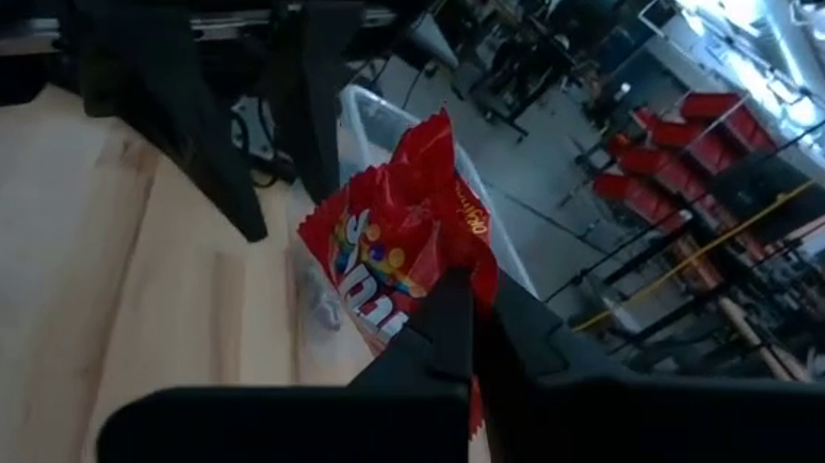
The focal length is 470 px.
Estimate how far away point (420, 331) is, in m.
0.07
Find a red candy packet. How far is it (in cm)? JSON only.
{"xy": [398, 228], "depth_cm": 11.4}
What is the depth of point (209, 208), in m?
0.45
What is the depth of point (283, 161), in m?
0.55
